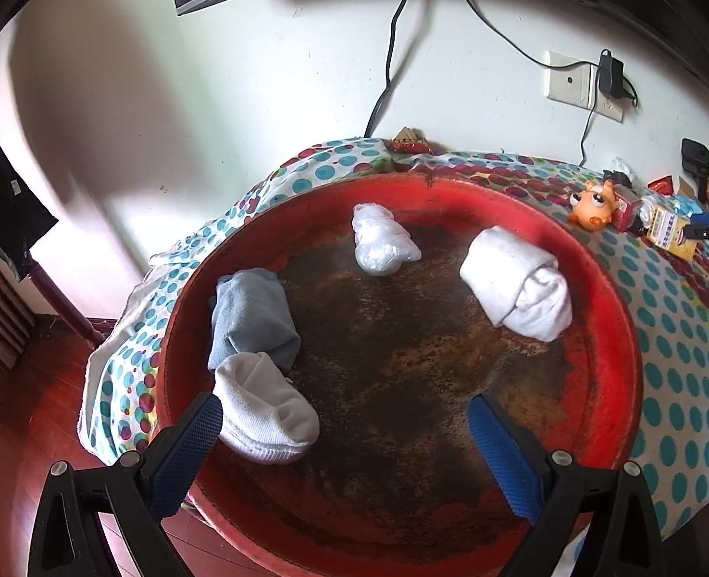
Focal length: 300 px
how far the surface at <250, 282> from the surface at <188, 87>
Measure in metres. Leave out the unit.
0.450
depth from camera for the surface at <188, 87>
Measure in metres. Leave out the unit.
0.370
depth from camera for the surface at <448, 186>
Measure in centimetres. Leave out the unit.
27.3
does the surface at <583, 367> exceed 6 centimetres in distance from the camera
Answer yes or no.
Yes.
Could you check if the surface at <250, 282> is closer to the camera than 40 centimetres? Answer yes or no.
Yes.
